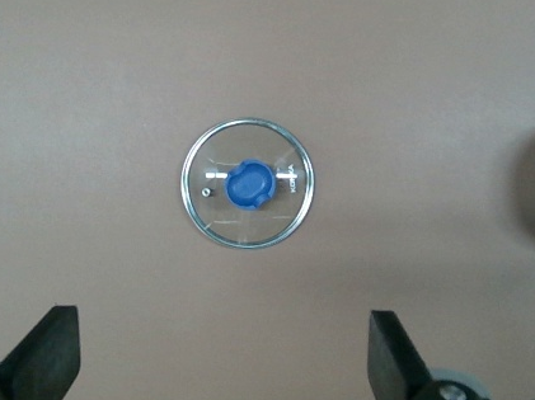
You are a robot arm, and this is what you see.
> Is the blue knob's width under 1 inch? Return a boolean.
False
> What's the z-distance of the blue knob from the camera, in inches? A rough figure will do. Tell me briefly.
Approximately 24 inches.
